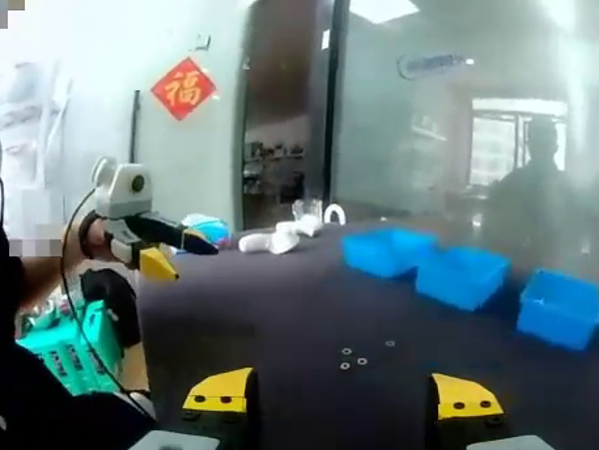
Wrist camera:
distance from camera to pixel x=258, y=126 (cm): 165
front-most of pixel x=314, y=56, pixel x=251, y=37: pixel x=314, y=56
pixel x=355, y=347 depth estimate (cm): 27
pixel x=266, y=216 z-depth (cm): 192
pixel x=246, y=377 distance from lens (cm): 9
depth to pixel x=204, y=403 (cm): 8
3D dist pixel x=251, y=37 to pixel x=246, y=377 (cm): 212
